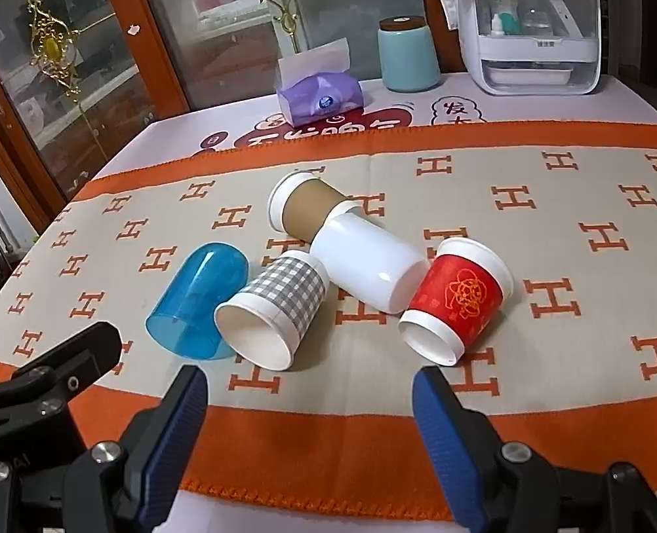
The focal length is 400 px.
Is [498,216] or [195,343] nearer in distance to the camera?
[195,343]

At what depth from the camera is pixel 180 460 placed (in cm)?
8.8

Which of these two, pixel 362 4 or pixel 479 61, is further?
pixel 362 4

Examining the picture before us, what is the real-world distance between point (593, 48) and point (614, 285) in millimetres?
483

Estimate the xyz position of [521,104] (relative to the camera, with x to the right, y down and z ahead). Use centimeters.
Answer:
(32.6, -27.1, 57.9)

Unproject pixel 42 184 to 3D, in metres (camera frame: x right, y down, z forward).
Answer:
(-1.025, -0.300, 1.158)

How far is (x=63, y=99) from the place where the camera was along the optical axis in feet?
3.506

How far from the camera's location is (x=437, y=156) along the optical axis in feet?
1.645

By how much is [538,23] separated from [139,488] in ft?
2.449

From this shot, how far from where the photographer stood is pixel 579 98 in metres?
0.566

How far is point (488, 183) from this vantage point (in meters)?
0.443

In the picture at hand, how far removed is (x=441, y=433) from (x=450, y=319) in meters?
0.175

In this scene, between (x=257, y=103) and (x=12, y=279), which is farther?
(x=257, y=103)

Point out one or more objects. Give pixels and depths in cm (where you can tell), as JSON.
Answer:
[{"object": "grey checked paper cup", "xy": [275, 307], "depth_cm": 29.1}, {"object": "white cup", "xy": [368, 262], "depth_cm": 32.3}, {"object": "clear blue plastic cup", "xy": [198, 303]}, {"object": "red paper cup", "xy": [458, 298], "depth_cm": 26.6}, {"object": "brown-sleeved cup", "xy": [309, 203], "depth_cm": 38.8}]

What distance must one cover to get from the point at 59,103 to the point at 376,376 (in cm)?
142.8

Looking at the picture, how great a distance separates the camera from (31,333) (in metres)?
0.421

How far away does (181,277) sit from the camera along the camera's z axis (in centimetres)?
34.4

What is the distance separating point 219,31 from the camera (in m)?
0.771
